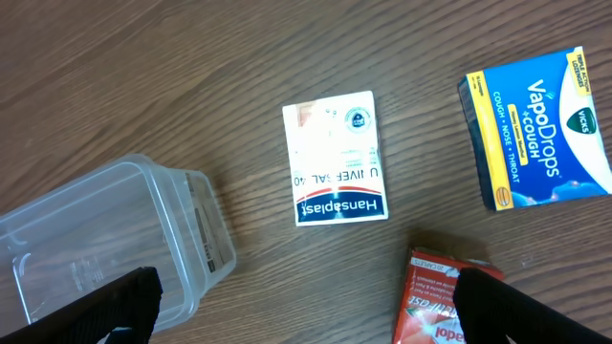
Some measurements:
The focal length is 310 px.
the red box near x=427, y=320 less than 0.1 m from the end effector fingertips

No.

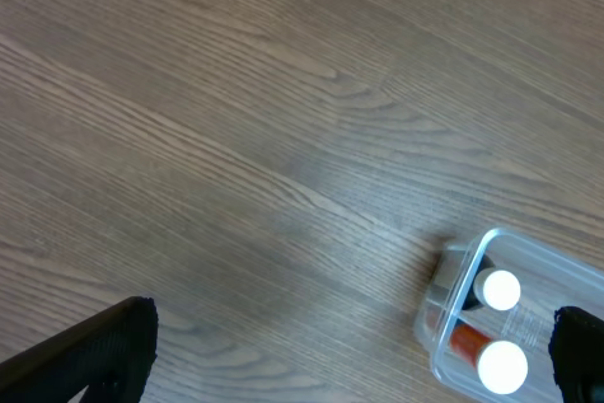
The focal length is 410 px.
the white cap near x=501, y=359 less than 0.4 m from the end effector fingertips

Yes.

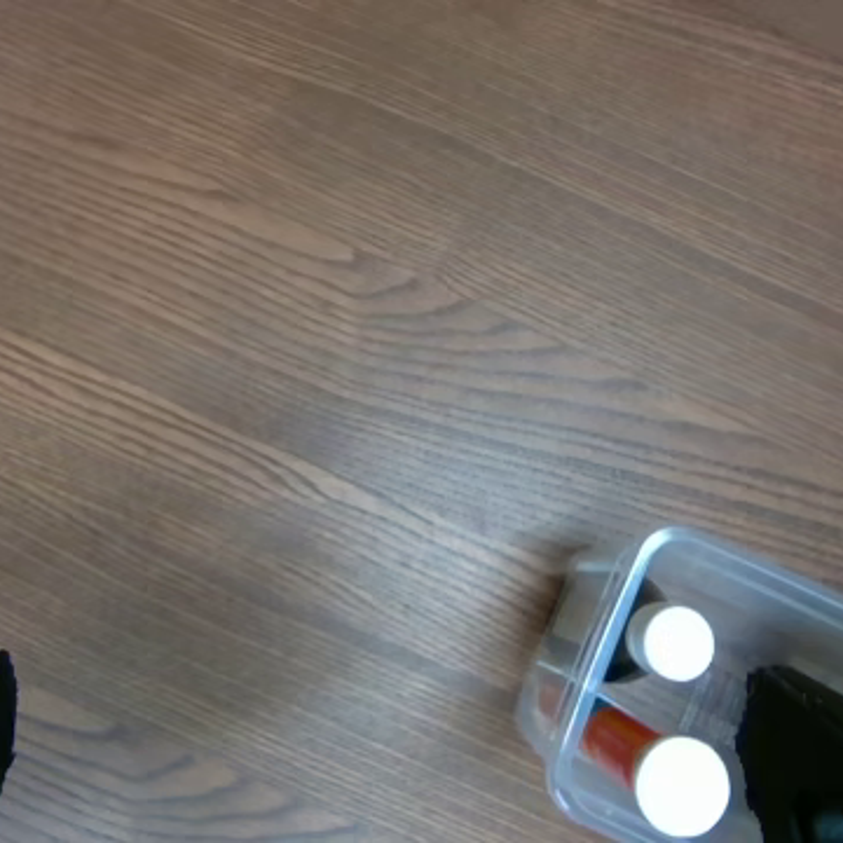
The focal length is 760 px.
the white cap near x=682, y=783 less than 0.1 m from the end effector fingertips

No.

